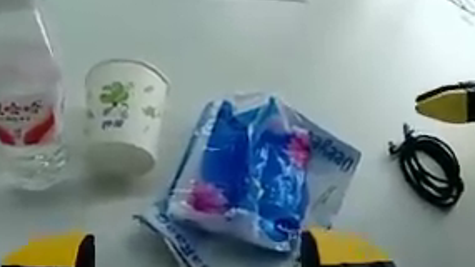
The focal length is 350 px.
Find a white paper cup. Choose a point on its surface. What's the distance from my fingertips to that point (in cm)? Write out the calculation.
Where the fingertips would meet: pixel (192, 218), depth ≈ 12.4 cm
White paper cup: pixel (124, 89), depth ≈ 26.9 cm
Ahead = object depth - fingertip depth = 26.9 - 12.4 = 14.5 cm
Right of the fingertips ≈ -5.6 cm
Down from the fingertips ≈ -4.5 cm
Distance = √(ahead² + right² + down²) = √(14.5² + (-5.6)² + (-4.5)²) = 16.2 cm
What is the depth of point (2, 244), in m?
0.203
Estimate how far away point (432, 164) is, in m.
0.375
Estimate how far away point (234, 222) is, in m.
0.225
